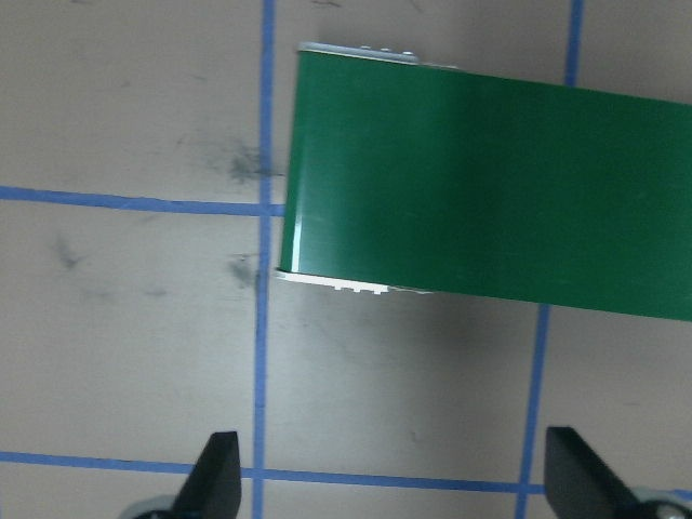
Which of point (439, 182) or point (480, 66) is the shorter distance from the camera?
Point (439, 182)
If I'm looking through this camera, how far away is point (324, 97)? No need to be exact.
34 centimeters
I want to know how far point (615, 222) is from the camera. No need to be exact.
35 centimeters
